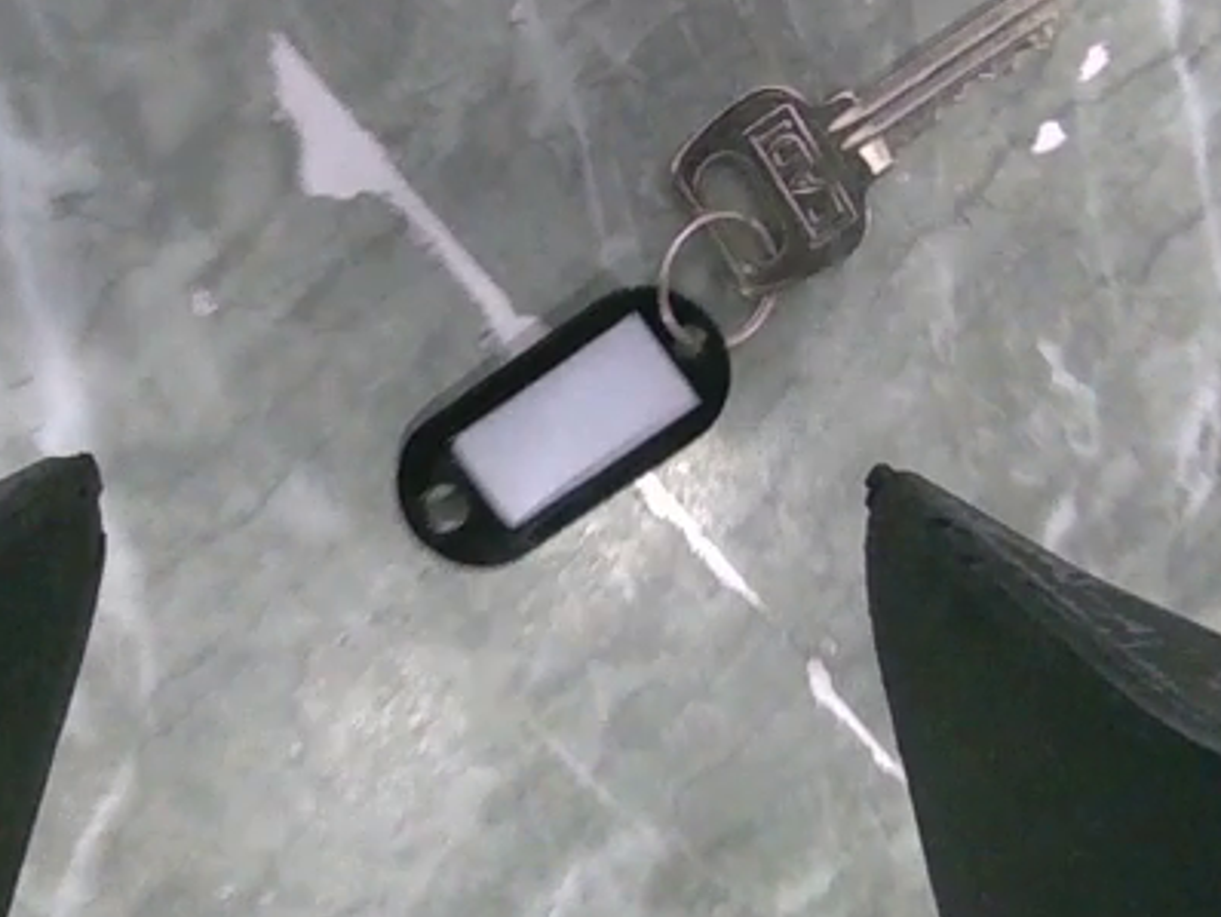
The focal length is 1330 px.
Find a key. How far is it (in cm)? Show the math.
Location: (793, 145)
Endpoints: (744, 210), (1058, 7)
Size in the image = √((1058 − 744)² + (210 − 7)²) = 374 px
Real size ≈ 4.7 cm
Distance = focal length × real size / size in the image = 1330 × 4.7 / 374 = 16.7 cm
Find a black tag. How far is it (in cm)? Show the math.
Location: (578, 418)
Endpoints: (411, 527), (712, 326)
Size in the image = √((712 − 411)² + (527 − 326)²) = 362 px
Real size ≈ 4.9 cm
Distance = focal length × real size / size in the image = 1330 × 4.9 / 362 = 18.0 cm
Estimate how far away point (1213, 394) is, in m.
0.18
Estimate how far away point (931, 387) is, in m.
0.18
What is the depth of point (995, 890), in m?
0.11
